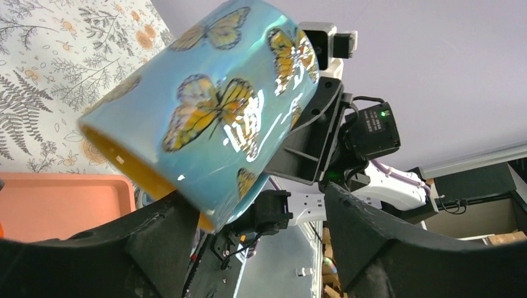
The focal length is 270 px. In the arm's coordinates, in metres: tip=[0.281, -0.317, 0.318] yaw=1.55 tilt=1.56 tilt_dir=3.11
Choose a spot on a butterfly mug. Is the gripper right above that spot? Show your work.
Butterfly mug: at (220, 93)
Spot straight below the gripper: (7, 267)
Gap right in the image ≈ -0.055 m, ignoring height (the point only appears right of the landing spot because of the viewpoint)
Gap up in the image ≈ 0.012 m
Image right, in the arm's axes = (cos(yaw), sin(yaw)) = (cos(1.55), sin(1.55)) = (0.021, 1.000)
Image up, in the arm's axes = (-sin(yaw), cos(yaw)) = (-1.000, 0.021)
Move = gap right × image right + gap up × image up = -0.055 × (0.021, 1.000) + 0.012 × (-1.000, 0.021) = (-0.013, -0.055) m
Target = tip + move = (0.281, -0.317) + (-0.013, -0.055) = (0.268, -0.372) m
Length of the move = √((-0.013)² + (-0.055)²) = 0.057 m
Lined up (within 0.02 m)? 0.057 ≥ 0.02, so no
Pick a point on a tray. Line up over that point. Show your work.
Tray: at (55, 205)
Spot straight below the gripper: (7, 267)
Gap right in the image ≈ 0.006 m
Gap up in the image ≈ 0.068 m
Image right, in the arm's axes = (cos(yaw), sin(yaw)) = (cos(1.55), sin(1.55)) = (0.021, 1.000)
Image up, in the arm's axes = (-sin(yaw), cos(yaw)) = (-1.000, 0.021)
Move = gap right × image right + gap up × image up = 0.006 × (0.021, 1.000) + 0.068 × (-1.000, 0.021) = (-0.068, 0.007) m
Target = tip + move = (0.281, -0.317) + (-0.068, 0.007) = (0.213, -0.310) m
Length of the move = √((-0.068)² + 0.007²) = 0.068 m
Lined up before the move (within 0.02 m)? 0.068 ≥ 0.02, so no
